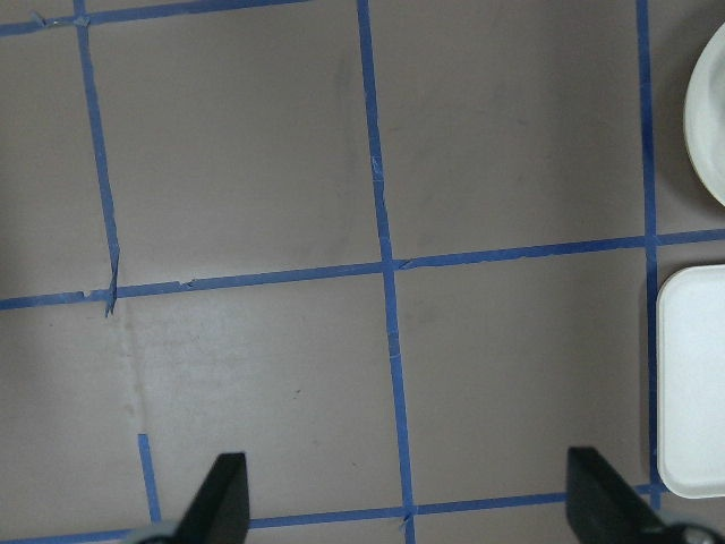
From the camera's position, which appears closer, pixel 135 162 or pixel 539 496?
pixel 135 162

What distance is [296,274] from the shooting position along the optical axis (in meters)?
0.483

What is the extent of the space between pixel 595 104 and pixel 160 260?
412 mm

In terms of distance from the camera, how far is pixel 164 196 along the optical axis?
1.554 feet

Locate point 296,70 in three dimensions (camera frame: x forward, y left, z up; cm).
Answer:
(45.9, 6.0, 17.5)

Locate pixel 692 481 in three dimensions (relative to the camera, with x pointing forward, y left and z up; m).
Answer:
(0.506, -0.317, -0.202)

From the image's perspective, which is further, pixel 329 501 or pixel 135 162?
pixel 329 501

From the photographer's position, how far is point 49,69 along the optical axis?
1.506 feet

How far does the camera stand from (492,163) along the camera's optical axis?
1.538 feet

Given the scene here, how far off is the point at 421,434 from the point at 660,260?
0.273 meters

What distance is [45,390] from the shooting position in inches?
19.64

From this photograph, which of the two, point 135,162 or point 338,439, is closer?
point 135,162

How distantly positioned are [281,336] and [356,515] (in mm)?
192

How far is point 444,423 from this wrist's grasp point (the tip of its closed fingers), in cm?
35.8

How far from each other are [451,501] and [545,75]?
0.405 metres

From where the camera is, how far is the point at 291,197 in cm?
47.4

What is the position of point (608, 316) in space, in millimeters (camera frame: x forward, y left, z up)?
(487, -226, -41)

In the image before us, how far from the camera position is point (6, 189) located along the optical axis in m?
0.473

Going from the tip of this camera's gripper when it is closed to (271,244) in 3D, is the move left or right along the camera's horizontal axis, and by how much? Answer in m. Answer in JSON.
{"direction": "left", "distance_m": 0.097}

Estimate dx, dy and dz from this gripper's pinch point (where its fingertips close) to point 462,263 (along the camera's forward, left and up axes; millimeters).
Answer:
(321, -78, 65)

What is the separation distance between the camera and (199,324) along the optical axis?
49.0 centimetres

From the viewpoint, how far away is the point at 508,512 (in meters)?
0.514

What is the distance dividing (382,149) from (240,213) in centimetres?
14.0

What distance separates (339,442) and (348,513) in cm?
7.4

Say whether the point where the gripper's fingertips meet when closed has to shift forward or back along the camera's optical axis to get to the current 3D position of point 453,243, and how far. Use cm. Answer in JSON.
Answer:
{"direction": "forward", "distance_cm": 31.8}
